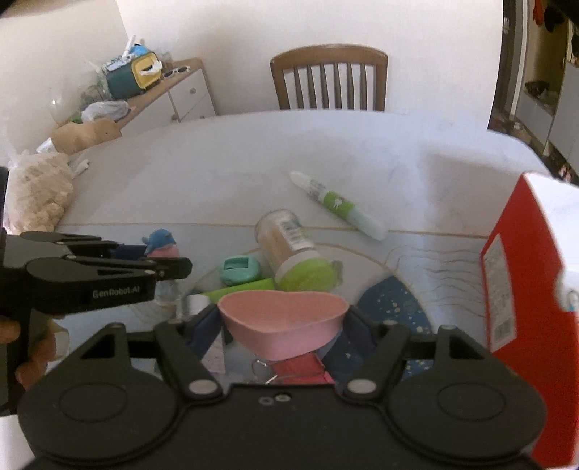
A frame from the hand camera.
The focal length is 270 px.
How much depth separates point x=61, y=306 from point x=191, y=60? Answer in cm. Tell me briefly.
Looks like 81.7 centimeters.
So how far away from us is point x=91, y=320 in this picture? Answer in cm. Tell me briefly.
24.9 centimeters.
What depth would a depth sensor at the camera report for point x=222, y=28? Answer in cm. Tell me briefly.
Point x=222, y=28 sits about 81.1 centimeters away.
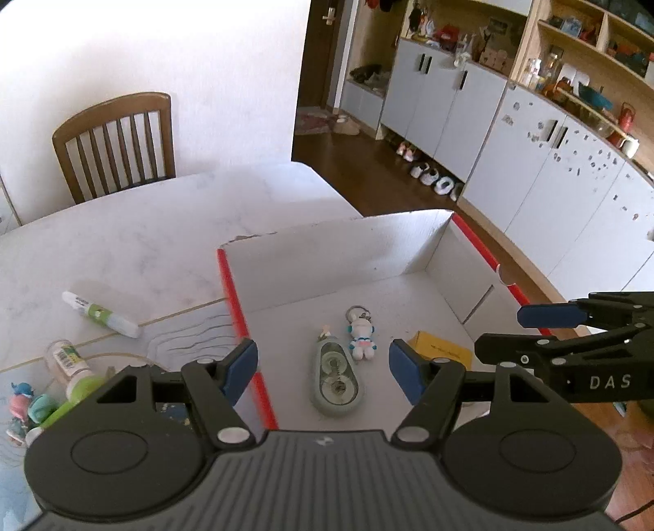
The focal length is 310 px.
So how far away from us is point x=361, y=315 in this picture? Answer in cm. Tell me briefly.
34.8 centimeters.
What depth would a depth sensor at the camera report for point x=357, y=262? Answer in cm. Tell me briefly.
Point x=357, y=262 sits about 35.7 centimeters away.
